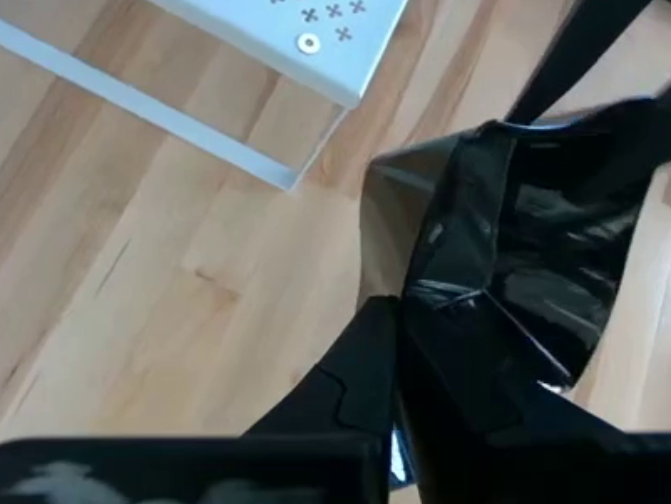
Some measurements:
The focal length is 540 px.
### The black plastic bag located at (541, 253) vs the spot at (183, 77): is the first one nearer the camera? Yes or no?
yes

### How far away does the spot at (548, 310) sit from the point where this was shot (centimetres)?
13.0cm

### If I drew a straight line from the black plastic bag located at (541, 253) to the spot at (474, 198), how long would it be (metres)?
0.027m

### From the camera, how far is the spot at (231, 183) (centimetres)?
36.4cm

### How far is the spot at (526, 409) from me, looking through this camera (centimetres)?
6.3cm

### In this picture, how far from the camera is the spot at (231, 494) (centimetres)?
3.5cm

